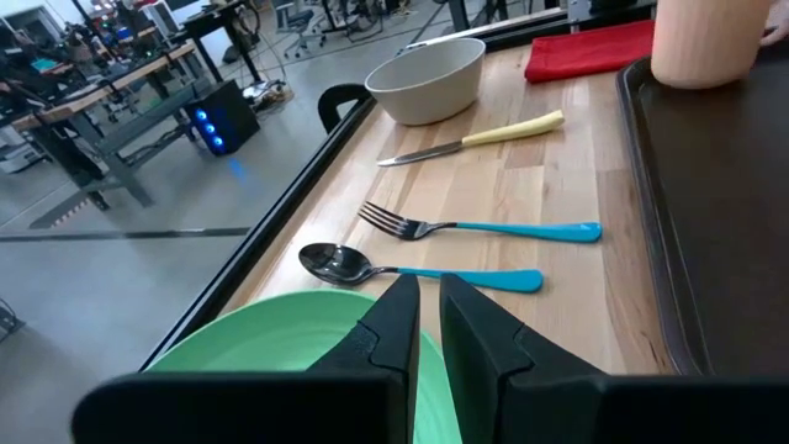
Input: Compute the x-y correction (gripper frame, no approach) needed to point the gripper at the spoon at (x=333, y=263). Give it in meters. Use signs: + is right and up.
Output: [-0.064, -0.087]
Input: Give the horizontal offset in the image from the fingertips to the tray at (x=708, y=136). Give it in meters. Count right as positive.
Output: 0.247
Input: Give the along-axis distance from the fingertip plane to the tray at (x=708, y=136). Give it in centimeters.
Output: 23.9
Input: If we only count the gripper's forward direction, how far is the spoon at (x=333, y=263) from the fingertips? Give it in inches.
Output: 8.1
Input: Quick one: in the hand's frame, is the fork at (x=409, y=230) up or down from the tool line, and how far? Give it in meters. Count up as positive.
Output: -0.070
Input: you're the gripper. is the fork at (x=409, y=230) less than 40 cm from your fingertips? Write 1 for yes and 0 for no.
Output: 1
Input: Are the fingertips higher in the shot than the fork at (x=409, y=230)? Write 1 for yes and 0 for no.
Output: 0
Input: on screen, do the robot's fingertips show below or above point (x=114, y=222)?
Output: below
